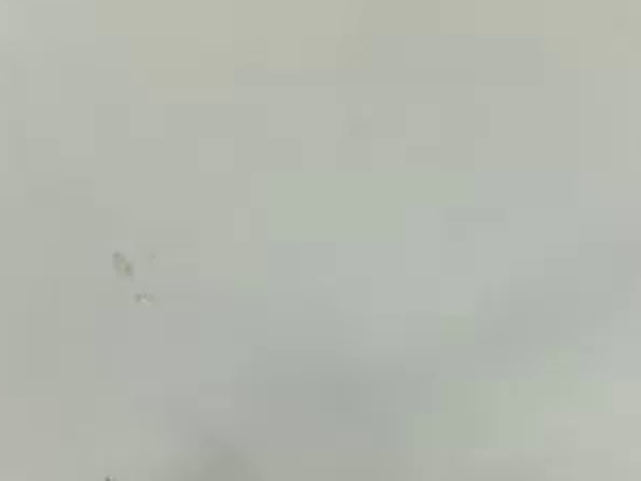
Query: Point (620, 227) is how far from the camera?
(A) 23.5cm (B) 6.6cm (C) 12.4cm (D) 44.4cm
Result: A
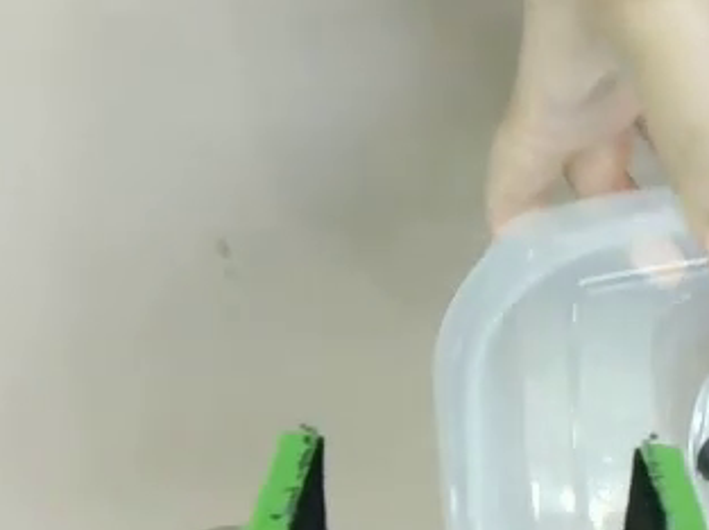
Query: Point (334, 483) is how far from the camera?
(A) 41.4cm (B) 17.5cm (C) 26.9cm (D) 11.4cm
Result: A
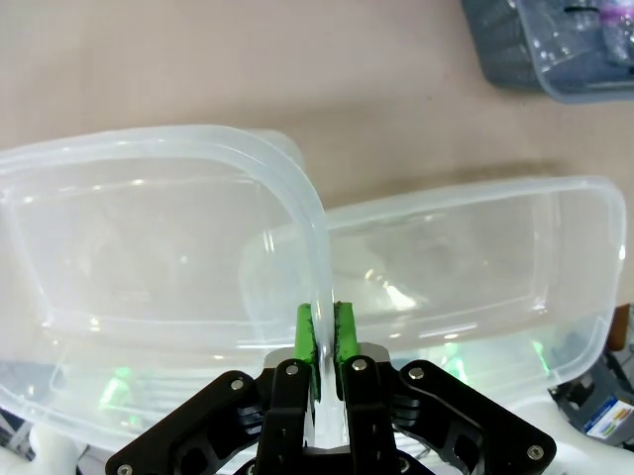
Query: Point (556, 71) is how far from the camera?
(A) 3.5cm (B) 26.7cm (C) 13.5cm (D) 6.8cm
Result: B
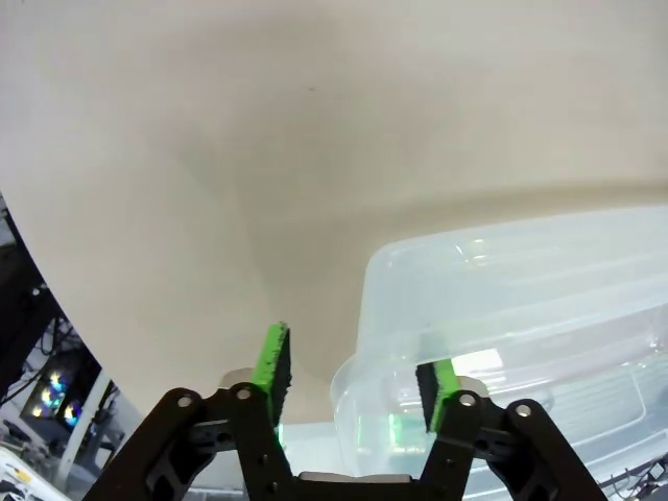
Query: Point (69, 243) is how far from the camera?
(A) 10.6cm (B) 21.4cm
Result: B
